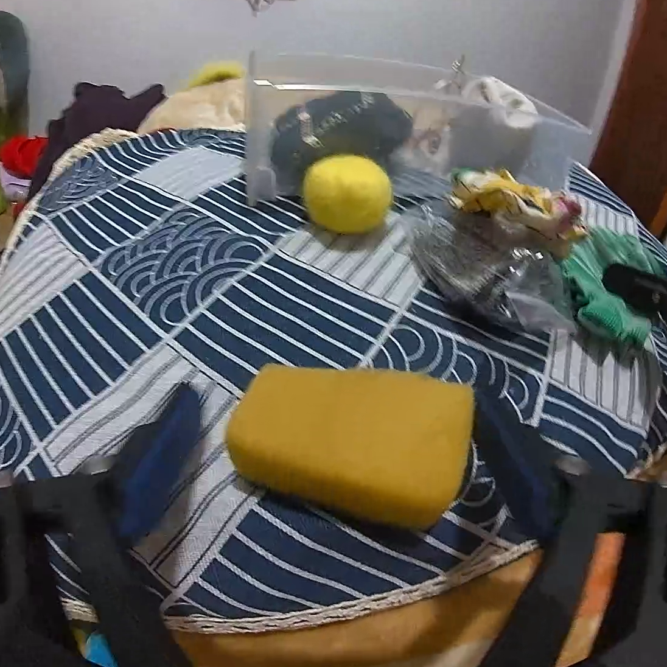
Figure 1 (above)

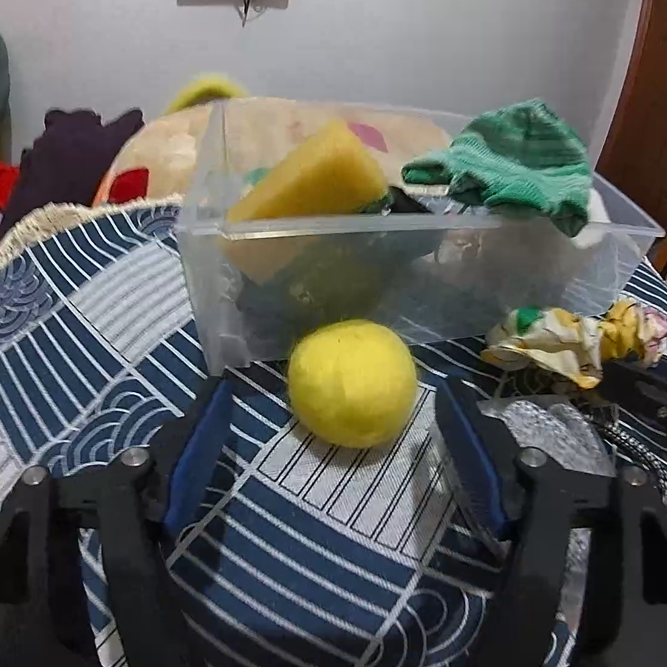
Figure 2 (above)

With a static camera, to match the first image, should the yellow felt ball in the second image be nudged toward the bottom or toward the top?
Toward the top

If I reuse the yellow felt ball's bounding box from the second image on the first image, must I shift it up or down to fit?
Up

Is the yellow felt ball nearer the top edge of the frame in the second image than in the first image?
No

